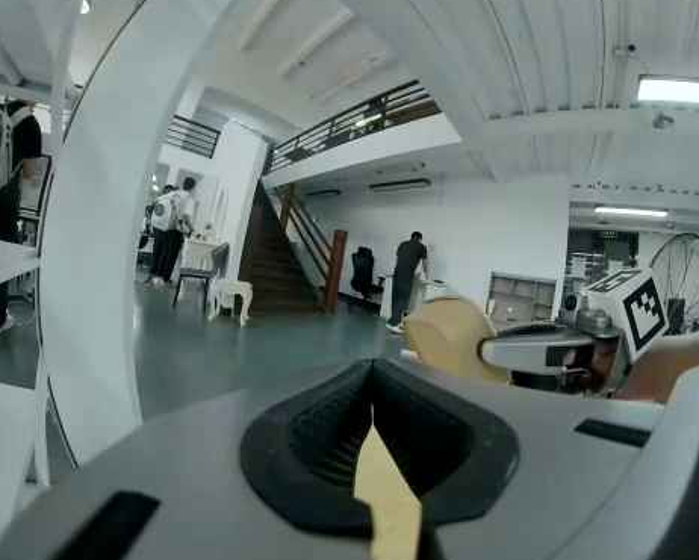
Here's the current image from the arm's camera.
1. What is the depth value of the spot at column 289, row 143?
17.4 ft
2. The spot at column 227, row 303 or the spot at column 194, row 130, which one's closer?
The spot at column 227, row 303
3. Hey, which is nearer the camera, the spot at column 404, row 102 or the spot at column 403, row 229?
The spot at column 404, row 102
